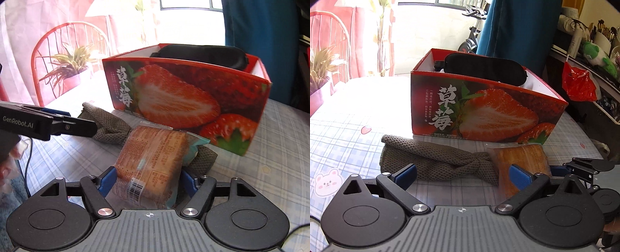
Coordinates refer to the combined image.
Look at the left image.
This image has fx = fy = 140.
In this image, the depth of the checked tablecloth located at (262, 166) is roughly 6.8 inches.
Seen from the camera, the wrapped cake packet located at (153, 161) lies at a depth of 4.7 inches.
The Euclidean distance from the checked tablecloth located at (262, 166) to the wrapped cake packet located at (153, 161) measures 7.3 inches.
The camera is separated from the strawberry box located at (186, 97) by 7.9 inches.
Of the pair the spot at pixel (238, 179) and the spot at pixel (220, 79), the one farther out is the spot at pixel (220, 79).
